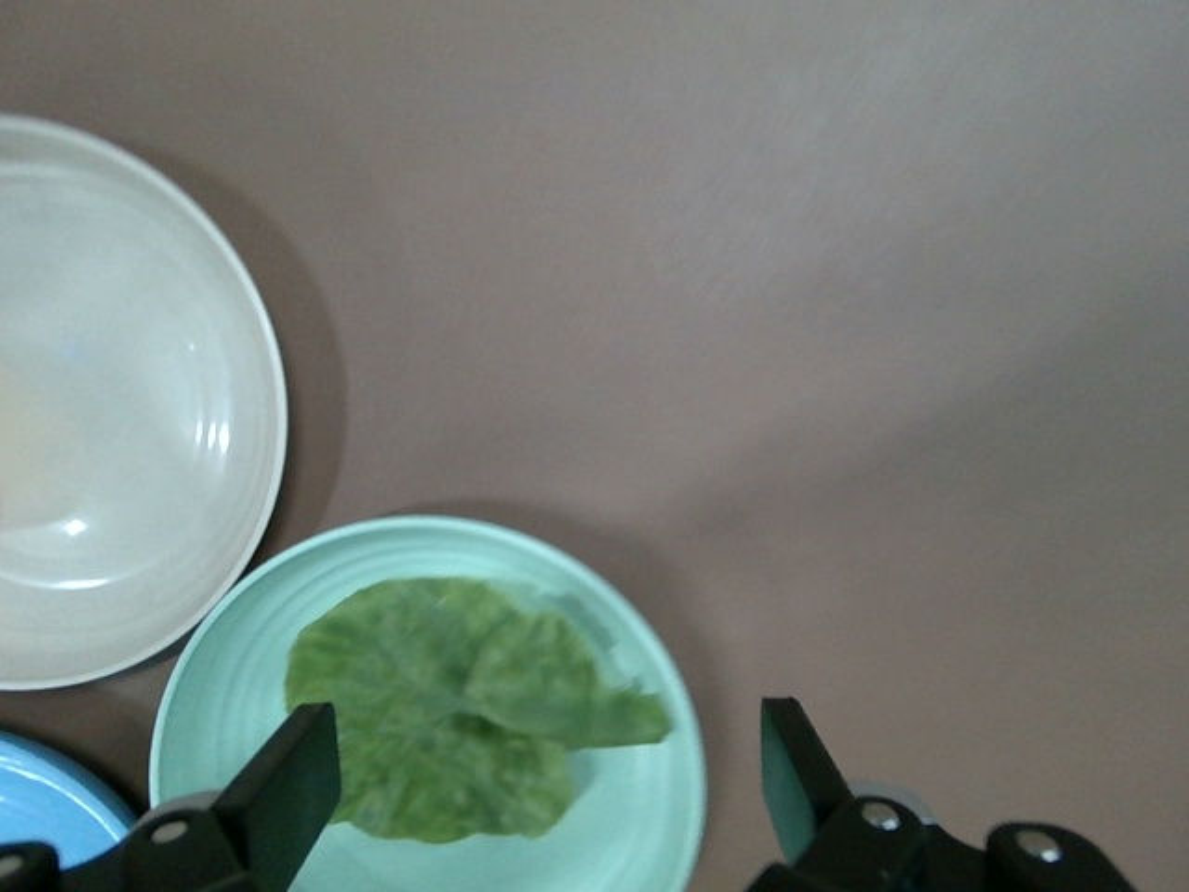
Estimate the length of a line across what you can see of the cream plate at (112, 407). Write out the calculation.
Real size ≈ 17.2 cm
Edges: (143, 162), (143, 660)
Size in pixels = 660 - 162 = 498 px
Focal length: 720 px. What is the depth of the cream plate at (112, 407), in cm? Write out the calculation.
Distance = focal length × real size / size in pixels = 720 × 17.2 / 498 = 24.9 cm
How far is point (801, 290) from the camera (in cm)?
26.1
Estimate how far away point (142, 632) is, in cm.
26.1
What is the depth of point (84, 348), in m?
0.267
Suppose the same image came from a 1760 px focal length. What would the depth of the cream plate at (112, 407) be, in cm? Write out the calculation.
Distance = focal length × real size / size in pixels = 1760 × 17.2 / 498 = 60.8 cm
